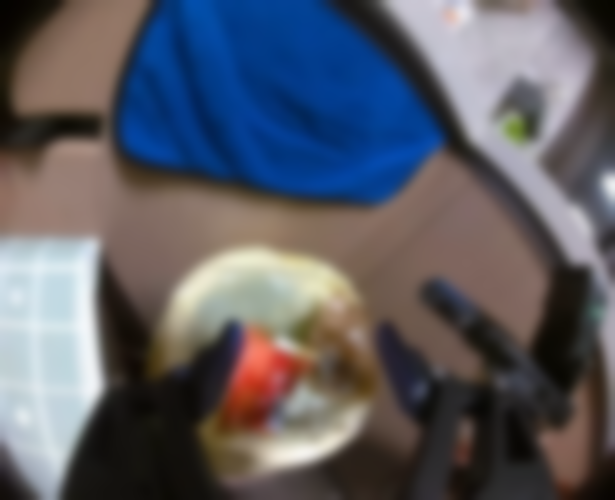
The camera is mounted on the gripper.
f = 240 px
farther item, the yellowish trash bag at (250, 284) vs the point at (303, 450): The yellowish trash bag at (250, 284).
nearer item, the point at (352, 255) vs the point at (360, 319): The point at (360, 319).
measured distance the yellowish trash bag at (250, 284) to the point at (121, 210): 14.4 cm.
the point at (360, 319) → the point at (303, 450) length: 15.9 cm.
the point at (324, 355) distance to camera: 23.4 cm.
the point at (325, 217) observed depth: 31.7 cm.
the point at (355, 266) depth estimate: 44.8 cm.
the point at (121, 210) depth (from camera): 15.6 cm.
